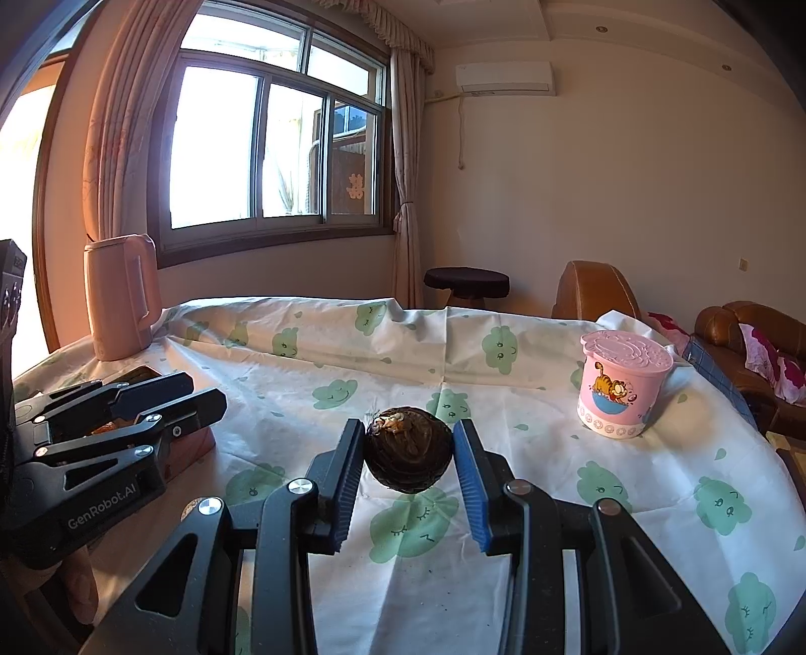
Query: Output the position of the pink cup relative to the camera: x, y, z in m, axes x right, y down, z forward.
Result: (0.188, 0.021, 0.217)
